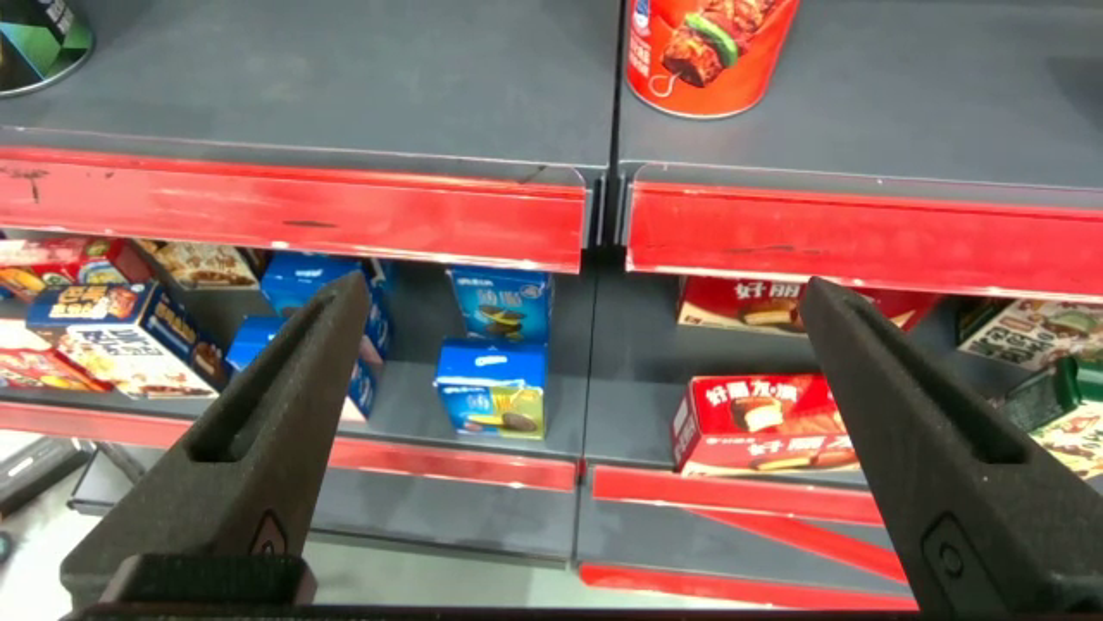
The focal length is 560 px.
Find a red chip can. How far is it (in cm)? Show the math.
Pixel: (707, 43)
Endpoints: (626, 59), (776, 59)
Size in pixels = 776 - 626 = 150 px
Physical size ≈ 6.7 cm
Depth = focal length × physical size / size in pixels = 560 × 6.7 / 150 = 25.0 cm
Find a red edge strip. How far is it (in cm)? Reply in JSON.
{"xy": [373, 456], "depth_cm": 63.6}
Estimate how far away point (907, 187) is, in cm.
24.6
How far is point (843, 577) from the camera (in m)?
0.920
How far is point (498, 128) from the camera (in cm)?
26.5
